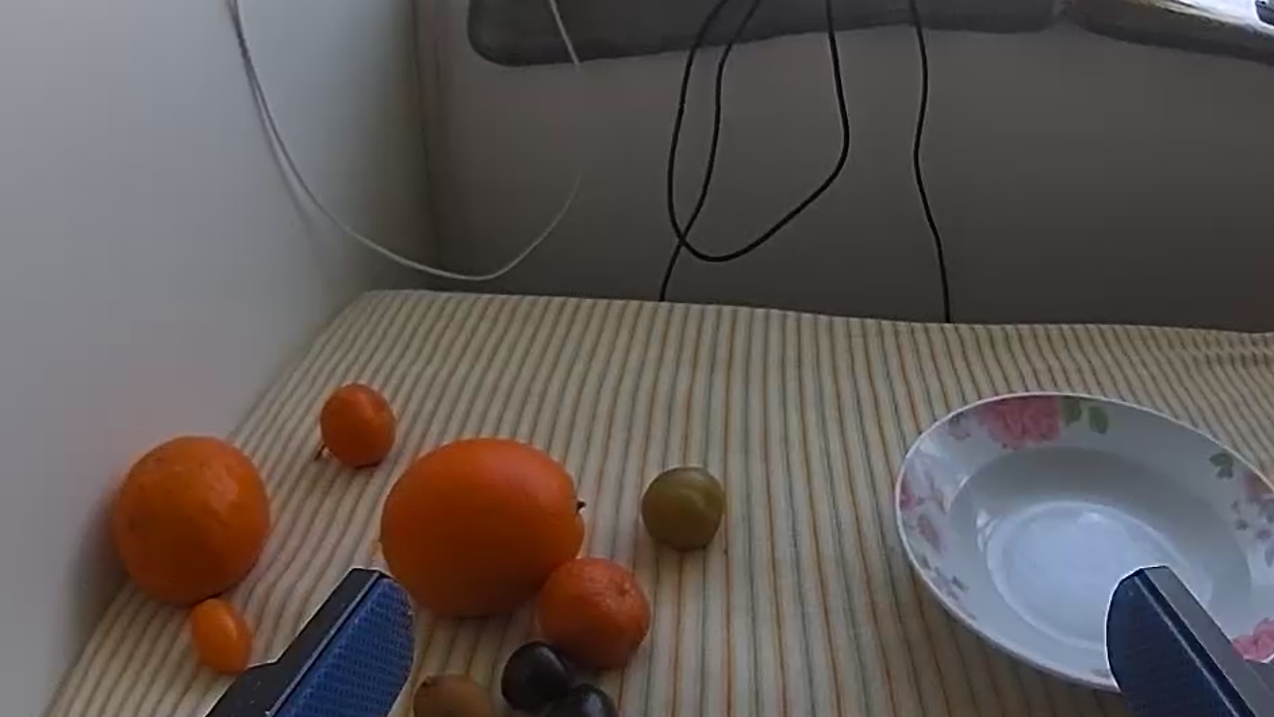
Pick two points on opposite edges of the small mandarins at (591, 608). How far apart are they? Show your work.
Real span ≈ 3.9 cm
Edge pixels: (548, 576), (640, 645)
Span in pixels = √((640 - 548)² + (645 - 576)²) = 115 px
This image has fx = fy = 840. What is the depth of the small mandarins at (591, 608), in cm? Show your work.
Depth = focal length × real span / span in pixels = 840 × 3.9 / 115 = 28.5 cm
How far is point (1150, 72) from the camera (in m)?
0.550
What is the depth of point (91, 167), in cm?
24.7
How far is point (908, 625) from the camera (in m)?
0.295
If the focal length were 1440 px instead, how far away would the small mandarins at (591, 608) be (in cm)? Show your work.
Depth = focal length × real span / span in pixels = 1440 × 3.9 / 115 = 48.8 cm
